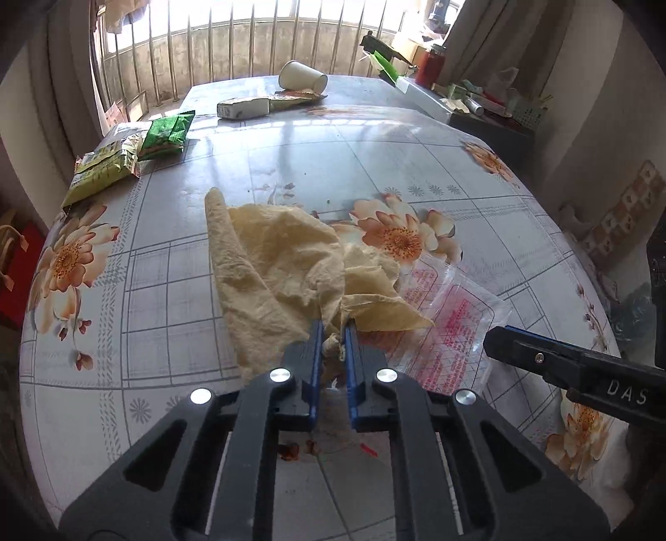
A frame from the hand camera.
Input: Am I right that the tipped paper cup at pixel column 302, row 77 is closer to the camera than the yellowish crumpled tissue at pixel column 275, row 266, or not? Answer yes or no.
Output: No.
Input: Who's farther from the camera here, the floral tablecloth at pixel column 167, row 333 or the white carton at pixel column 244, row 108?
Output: white carton
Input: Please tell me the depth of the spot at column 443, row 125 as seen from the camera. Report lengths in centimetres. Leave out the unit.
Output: 36.3
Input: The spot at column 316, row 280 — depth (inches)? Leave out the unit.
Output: 4.9
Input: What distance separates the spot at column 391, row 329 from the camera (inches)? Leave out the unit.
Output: 5.0
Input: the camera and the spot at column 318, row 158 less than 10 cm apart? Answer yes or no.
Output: No.
